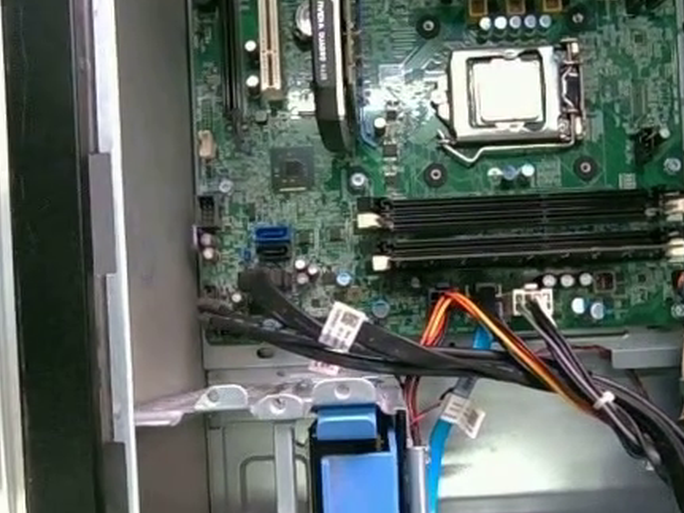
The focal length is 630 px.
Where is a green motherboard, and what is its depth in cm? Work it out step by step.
Position in the image: (500, 153)
Edge pixels: (195, 146), (683, 146)
Size in pixels = 683 - 195 = 488 px
True size ≈ 24.3 cm
Depth = focal length · true size / size in pixels = 630 · 24.3 / 488 = 31.4 cm
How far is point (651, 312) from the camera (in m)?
0.313
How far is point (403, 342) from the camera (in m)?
0.245
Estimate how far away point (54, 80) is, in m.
0.158
